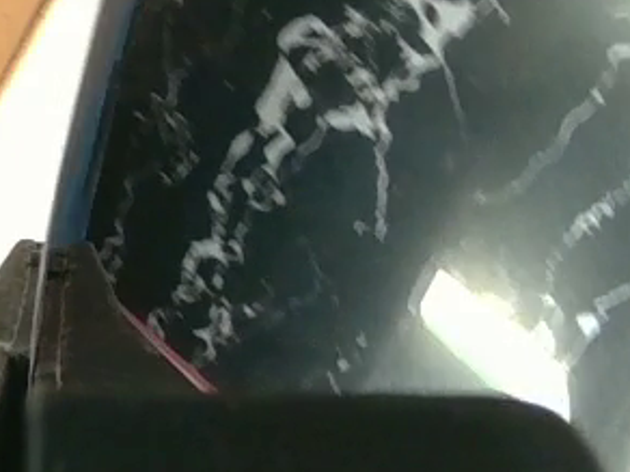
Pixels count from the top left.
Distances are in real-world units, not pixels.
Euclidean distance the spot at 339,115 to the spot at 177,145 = 7.2 cm.
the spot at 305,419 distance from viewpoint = 3.5 cm.
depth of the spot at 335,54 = 37.7 cm.
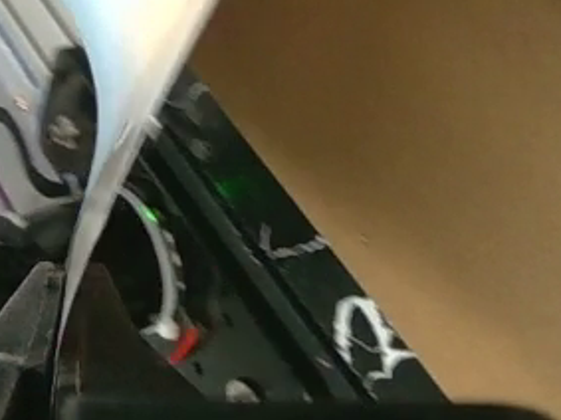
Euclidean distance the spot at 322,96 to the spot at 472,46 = 5.5 cm.
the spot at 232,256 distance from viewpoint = 33.0 cm.
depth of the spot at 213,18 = 29.2 cm.
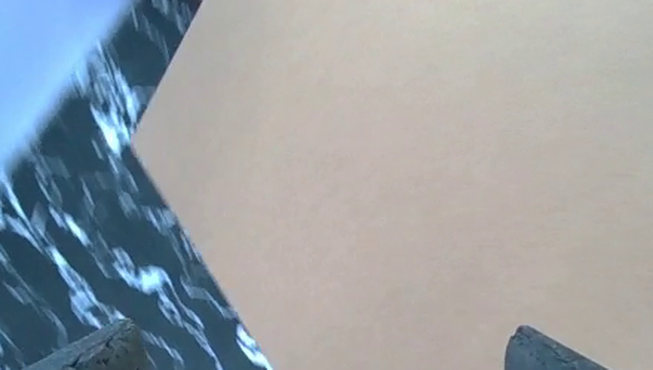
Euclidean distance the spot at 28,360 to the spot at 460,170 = 47.2 cm.
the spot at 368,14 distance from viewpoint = 34.7 cm.
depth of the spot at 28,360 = 58.6 cm.
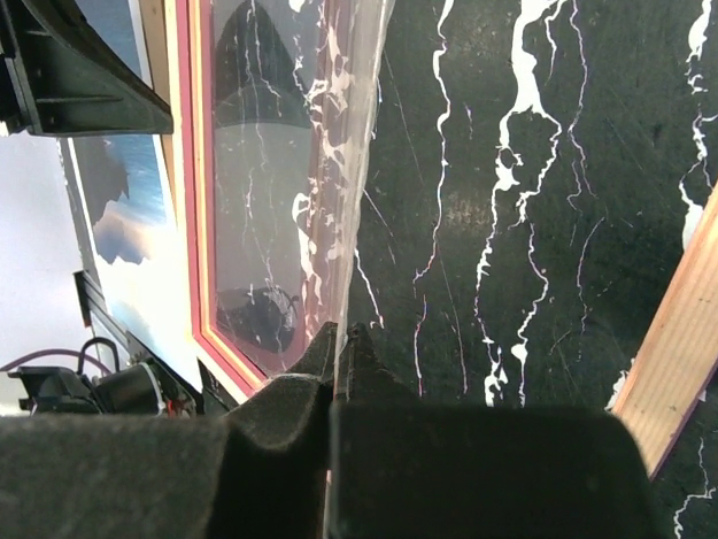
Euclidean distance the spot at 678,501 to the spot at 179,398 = 48.2 cm.
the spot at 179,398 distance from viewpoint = 53.5 cm.
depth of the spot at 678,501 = 16.3 cm.
